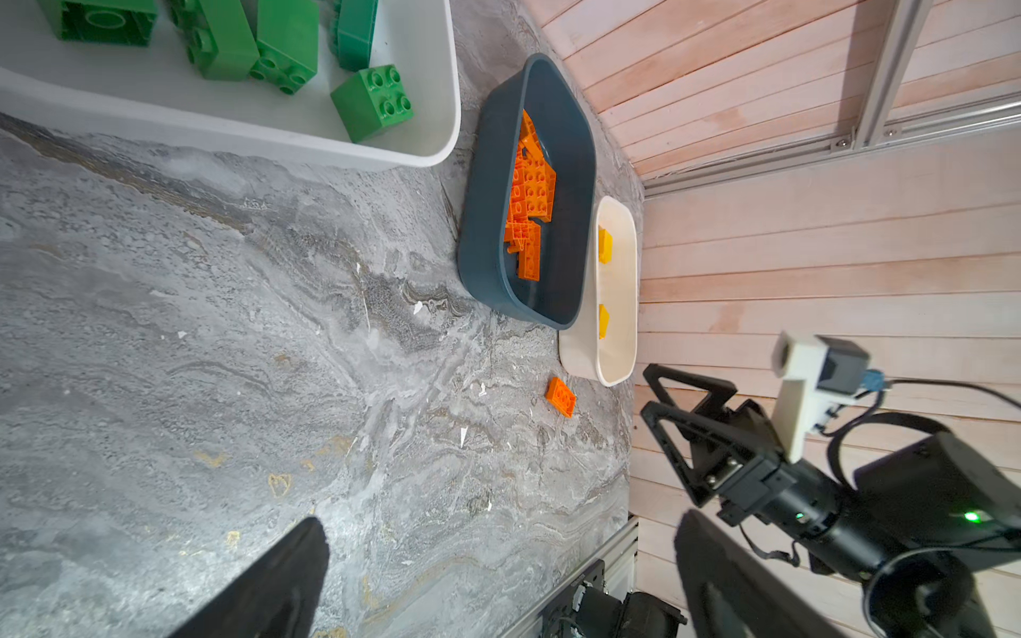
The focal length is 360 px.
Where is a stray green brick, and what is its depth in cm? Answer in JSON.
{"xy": [370, 100], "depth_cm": 23.4}
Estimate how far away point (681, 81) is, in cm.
58.6
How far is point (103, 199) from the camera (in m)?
0.169
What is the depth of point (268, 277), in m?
0.224
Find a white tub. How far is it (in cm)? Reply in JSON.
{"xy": [593, 357], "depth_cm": 47.1}
